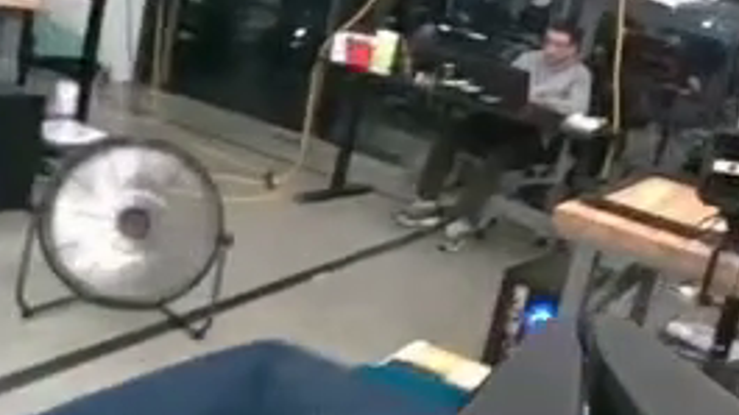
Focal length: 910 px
Question: Depth reading at the spot at 380,249?
Answer: 4.36 meters

Question: Tell me how far into the scene the floor fan at pixel 126,224 sits, measured from the camera.
Answer: 3.06 meters

Question: What's the depth to the spot at 656,346?
Answer: 0.09 meters

Question: I need the depth offset of the spot at 15,118 relative to the spot at 213,263, please.
Answer: 0.57 meters

Question: What's the depth of the spot at 458,101 in this frame?
Answer: 4.83 meters

